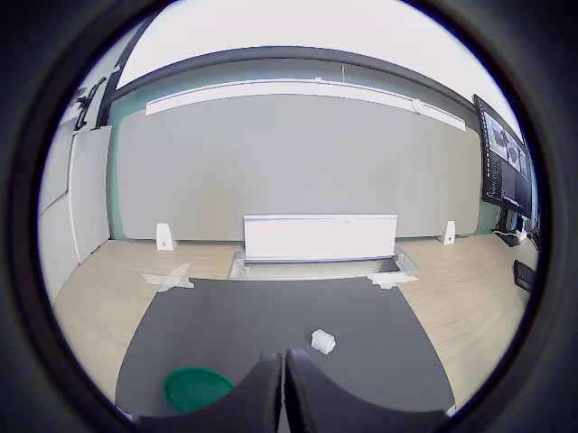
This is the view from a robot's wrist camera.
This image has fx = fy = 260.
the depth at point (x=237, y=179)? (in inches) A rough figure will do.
18 in.

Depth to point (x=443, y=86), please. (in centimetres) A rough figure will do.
37 cm.

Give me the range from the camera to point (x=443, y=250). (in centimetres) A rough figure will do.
49 cm.

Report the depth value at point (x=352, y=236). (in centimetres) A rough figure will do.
50 cm.

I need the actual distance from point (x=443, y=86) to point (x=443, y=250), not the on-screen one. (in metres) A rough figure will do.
0.41 m.

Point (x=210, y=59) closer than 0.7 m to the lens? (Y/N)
Y.

